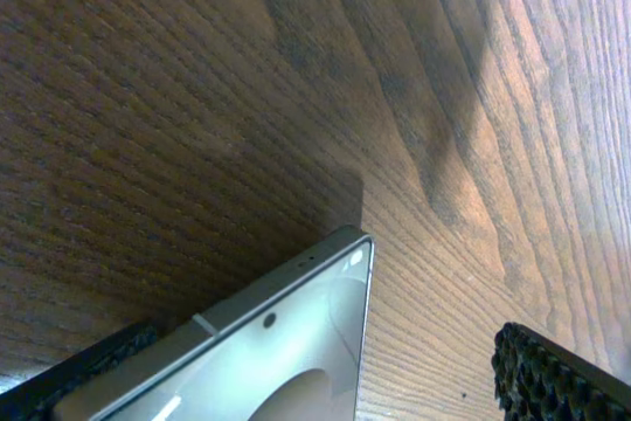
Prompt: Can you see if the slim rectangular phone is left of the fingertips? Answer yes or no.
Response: yes

